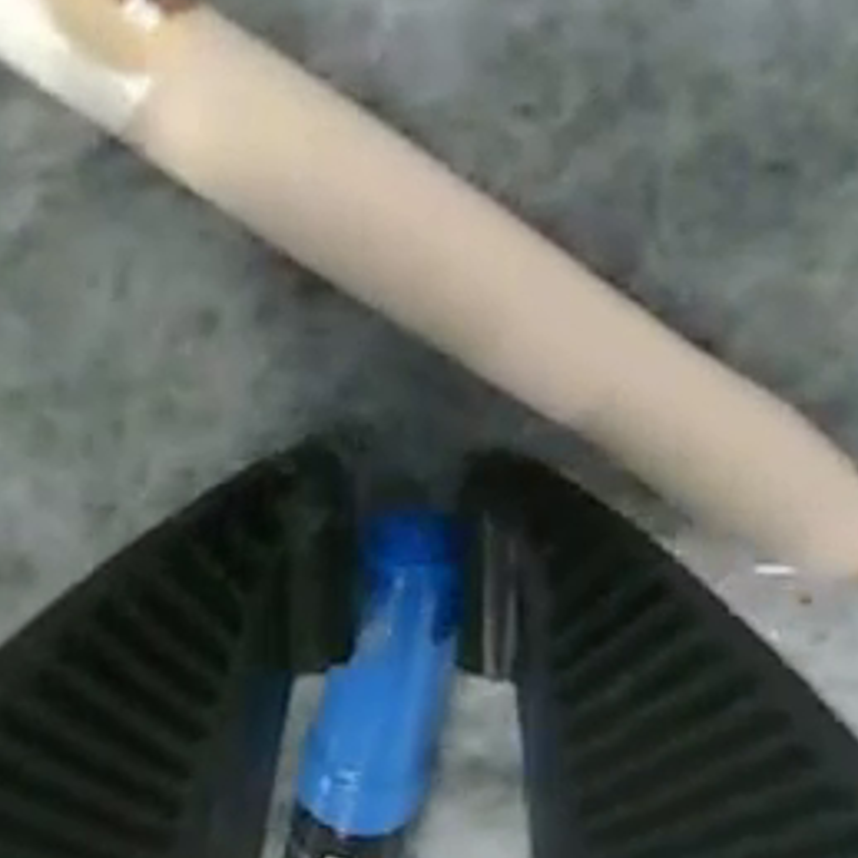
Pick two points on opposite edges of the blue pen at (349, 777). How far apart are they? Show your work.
True size ≈ 1.0 cm
Opposite edges: (299, 767), (426, 793)
Apparent size = √((426 - 299)² + (793 - 767)²) = 130 px
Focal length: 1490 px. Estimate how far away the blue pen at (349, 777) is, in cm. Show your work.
Distance from the camera = focal length · true size / apparent size = 1490 · 1.0 / 130 = 11.5 cm
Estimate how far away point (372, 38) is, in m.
0.104
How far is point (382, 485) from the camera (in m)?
0.117
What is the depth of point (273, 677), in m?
0.106
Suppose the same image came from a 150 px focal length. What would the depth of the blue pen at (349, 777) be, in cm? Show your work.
Distance from the camera = focal length · true size / apparent size = 150 · 1.0 / 130 = 1.2 cm
